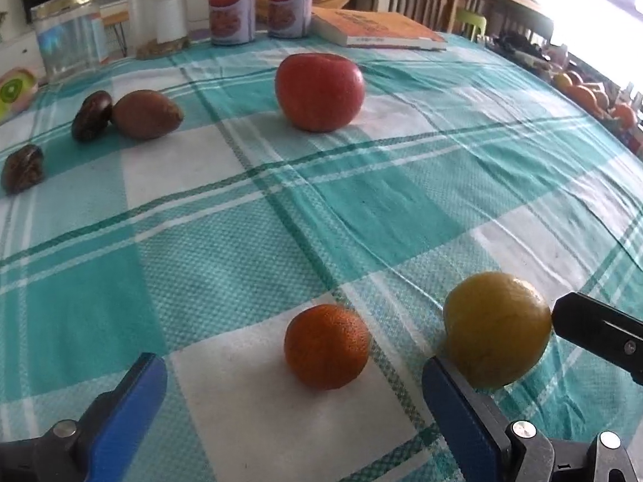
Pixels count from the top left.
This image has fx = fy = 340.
(1) To set a cup at the far left of the pair in the image, next to which object should it go, the brown kiwi or the yellow round fruit at column 496, row 328?
Solution: The brown kiwi.
(2) Shifting my gaze from the orange book to the dark fruit at column 91, row 115 in this shot, do my eyes move right or left?
Solution: Left.
(3) If this picture were rotated 180 degrees, would the brown kiwi end up to the left or right of the small orange mandarin at column 328, row 347?
Solution: Right.
(4) Starting at the small orange mandarin at column 328, row 347 and applying the offset to the yellow round fruit at column 496, row 328 twice, on which side of the yellow round fruit at column 496, row 328 do you land, right or left?
Solution: Right.
(5) With zero at the image's left edge, would a horizontal ruler reading at the dark fruit at column 91, row 115 exceed one at the red apple?
Solution: No.
(6) In a camera frame with z pointing forward, is the z-offset from the dark fruit at column 91, row 115 to the yellow round fruit at column 496, row 328 positive or negative?
Solution: Negative.
